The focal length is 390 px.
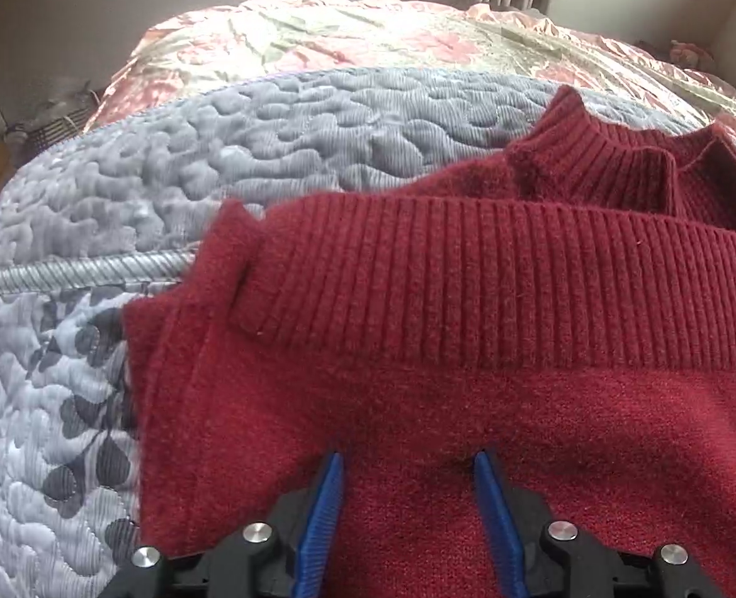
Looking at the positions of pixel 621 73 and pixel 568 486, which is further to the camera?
pixel 621 73

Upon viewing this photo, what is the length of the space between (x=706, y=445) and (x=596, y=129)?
6.16 inches

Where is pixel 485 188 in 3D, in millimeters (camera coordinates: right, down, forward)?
(47, -47, 151)

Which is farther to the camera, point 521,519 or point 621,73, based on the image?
point 621,73

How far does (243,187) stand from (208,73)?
64.7cm

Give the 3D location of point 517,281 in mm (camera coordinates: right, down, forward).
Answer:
(50, -7, 125)

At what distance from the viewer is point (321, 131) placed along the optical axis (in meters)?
0.18

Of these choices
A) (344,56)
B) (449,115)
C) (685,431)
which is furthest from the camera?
(344,56)

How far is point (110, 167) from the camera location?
180 millimetres

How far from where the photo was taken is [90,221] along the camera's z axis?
0.555ft

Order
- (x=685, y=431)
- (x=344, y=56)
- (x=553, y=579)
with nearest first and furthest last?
(x=553, y=579), (x=685, y=431), (x=344, y=56)

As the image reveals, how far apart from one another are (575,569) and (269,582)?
62 mm

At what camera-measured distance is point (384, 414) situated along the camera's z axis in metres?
0.12

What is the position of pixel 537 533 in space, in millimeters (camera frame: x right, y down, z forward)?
(38, 52, 69)

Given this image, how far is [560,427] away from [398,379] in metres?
0.06

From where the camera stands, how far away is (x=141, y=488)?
9.9cm

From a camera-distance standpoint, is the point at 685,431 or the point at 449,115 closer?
the point at 685,431

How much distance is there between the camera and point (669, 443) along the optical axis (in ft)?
0.31

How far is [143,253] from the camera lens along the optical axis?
0.17 metres

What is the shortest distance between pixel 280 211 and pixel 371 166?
51 millimetres

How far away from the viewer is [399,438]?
0.371ft

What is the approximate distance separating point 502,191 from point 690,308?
0.298 feet

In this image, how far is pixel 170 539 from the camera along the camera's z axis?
9.2 cm
